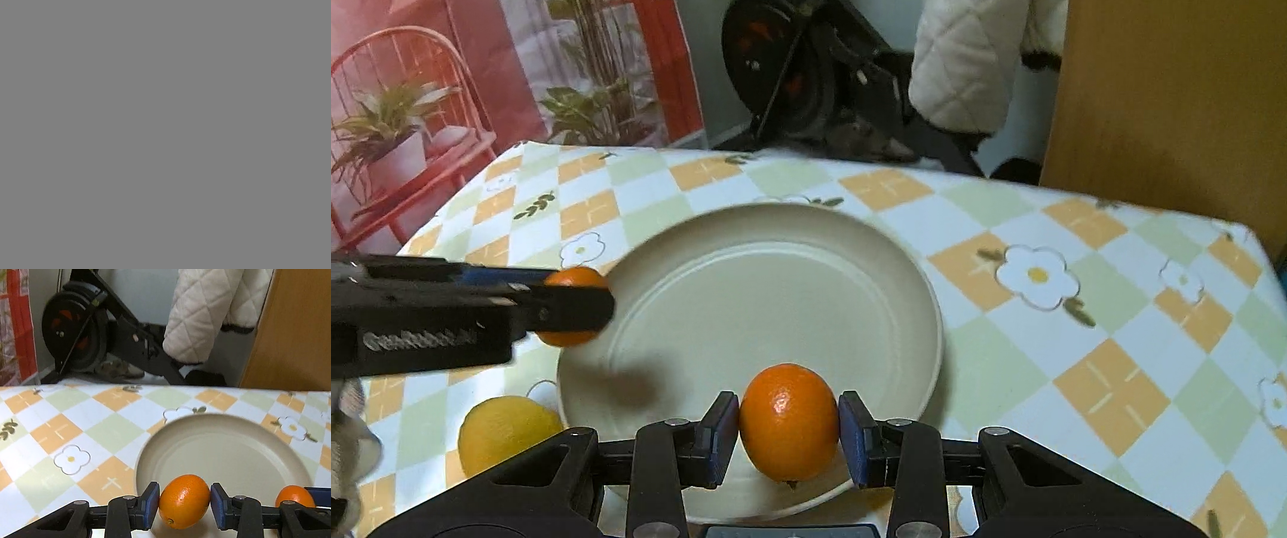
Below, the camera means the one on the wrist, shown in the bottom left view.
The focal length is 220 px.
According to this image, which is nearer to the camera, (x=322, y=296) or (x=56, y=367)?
(x=322, y=296)

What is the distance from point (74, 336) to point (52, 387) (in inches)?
32.22

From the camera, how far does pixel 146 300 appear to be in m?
1.147

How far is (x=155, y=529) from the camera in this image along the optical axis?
0.532ft

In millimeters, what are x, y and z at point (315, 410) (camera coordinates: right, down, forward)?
(302, 5, 376)

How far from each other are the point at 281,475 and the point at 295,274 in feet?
1.451

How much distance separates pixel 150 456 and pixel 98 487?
0.063 metres

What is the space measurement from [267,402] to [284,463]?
158 millimetres

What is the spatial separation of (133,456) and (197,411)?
0.124 metres

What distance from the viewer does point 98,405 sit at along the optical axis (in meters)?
0.315

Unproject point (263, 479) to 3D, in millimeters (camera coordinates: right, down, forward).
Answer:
(112, 85, 228)

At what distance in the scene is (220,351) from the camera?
1.178 meters

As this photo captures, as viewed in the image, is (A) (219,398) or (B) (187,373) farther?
(B) (187,373)

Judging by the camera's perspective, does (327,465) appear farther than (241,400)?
No

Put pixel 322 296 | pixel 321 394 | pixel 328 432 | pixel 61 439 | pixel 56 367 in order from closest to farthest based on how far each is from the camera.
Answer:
pixel 61 439 → pixel 328 432 → pixel 322 296 → pixel 321 394 → pixel 56 367

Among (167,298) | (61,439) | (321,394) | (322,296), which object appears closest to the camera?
(61,439)

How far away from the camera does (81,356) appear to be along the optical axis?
3.705 ft

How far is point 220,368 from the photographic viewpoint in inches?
48.52

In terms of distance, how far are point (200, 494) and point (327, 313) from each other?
1.710 ft

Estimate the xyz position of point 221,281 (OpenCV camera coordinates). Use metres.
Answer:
(0.150, -0.355, 0.556)

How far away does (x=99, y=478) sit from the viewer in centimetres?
21.9

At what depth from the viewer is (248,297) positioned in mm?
608

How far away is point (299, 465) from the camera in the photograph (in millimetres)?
225
